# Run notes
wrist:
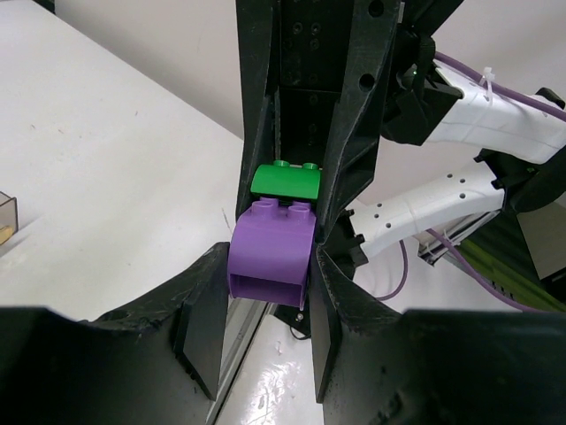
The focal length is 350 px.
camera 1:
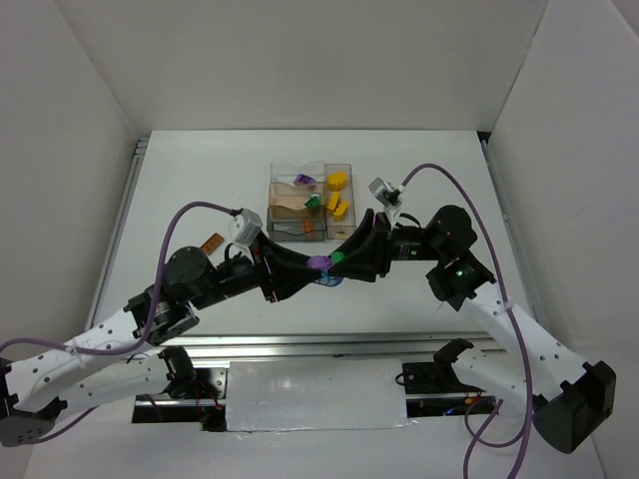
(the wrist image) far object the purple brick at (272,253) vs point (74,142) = point (74,142)
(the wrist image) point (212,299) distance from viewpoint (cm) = 11
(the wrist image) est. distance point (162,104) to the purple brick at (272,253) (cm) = 69
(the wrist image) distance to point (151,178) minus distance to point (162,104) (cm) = -14
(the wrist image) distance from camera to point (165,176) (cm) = 60
